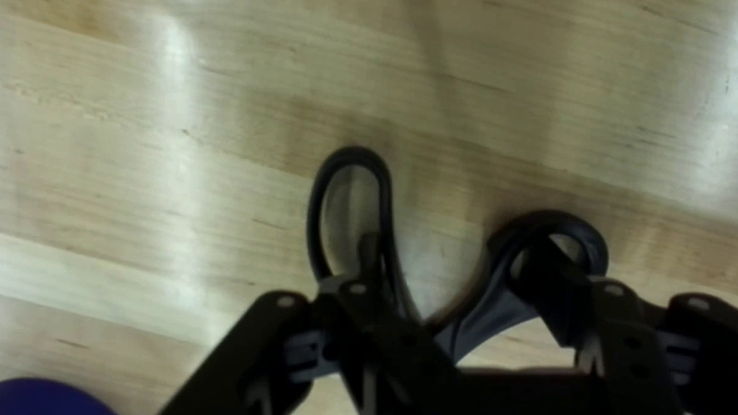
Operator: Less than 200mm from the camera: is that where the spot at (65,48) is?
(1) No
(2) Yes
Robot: (2) Yes
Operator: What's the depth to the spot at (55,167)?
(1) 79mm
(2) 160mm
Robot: (2) 160mm
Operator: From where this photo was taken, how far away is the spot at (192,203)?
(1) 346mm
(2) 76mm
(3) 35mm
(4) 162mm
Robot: (4) 162mm
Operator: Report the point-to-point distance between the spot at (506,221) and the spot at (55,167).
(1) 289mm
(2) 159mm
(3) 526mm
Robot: (2) 159mm
